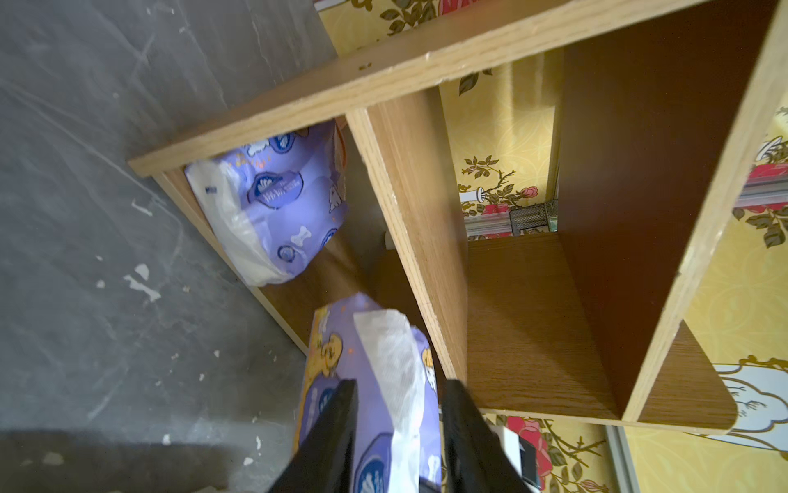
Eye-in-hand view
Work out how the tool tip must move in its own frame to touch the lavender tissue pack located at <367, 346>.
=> Left by 1.7 cm, then down by 4.1 cm, then forward by 5.9 cm
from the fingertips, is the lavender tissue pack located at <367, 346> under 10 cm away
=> Yes
